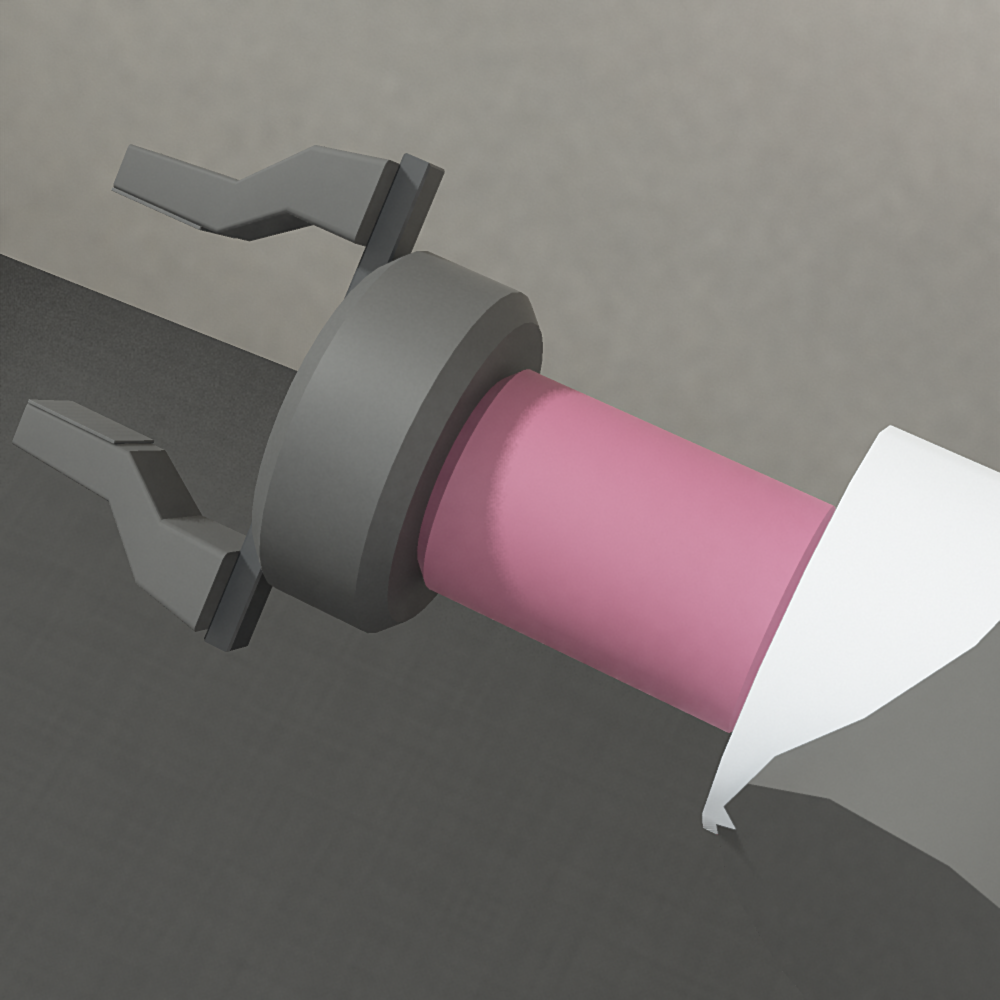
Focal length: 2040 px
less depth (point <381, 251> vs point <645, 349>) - point <381, 251>
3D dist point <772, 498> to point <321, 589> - 8.5cm
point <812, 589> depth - 34.1cm
